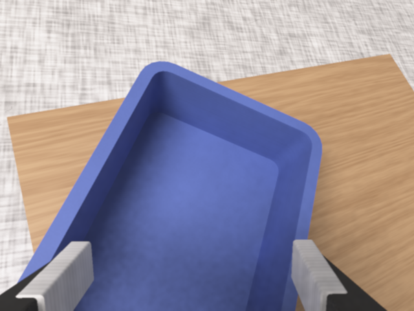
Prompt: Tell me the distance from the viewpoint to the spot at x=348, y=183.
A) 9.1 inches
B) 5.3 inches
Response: A) 9.1 inches

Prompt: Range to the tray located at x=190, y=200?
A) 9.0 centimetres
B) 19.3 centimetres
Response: B) 19.3 centimetres

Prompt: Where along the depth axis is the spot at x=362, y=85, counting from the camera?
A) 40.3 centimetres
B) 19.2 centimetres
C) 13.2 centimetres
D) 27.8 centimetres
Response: D) 27.8 centimetres

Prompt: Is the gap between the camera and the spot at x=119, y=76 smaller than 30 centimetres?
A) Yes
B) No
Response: A) Yes

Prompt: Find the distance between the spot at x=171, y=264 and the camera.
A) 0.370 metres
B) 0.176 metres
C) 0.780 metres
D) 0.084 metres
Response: B) 0.176 metres

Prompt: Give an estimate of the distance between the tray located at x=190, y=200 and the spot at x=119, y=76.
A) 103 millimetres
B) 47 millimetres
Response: A) 103 millimetres

